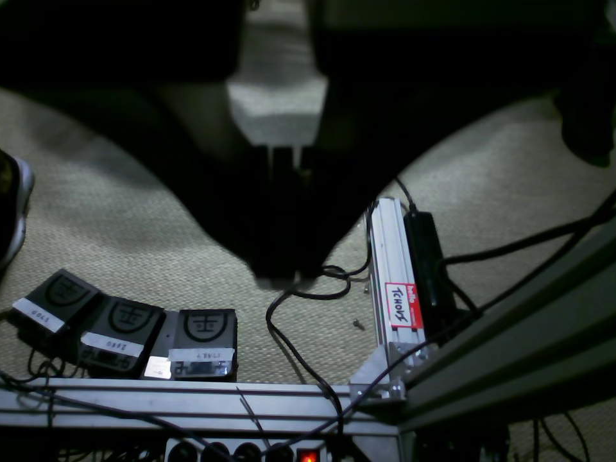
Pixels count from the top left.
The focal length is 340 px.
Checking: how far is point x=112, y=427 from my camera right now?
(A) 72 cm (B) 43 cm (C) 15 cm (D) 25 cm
B
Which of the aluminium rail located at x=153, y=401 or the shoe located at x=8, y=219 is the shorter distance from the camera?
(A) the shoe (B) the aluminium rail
B
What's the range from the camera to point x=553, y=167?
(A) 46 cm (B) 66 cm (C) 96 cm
C
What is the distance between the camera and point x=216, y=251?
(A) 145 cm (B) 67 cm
B
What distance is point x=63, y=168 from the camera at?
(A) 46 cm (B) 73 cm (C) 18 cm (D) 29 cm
B
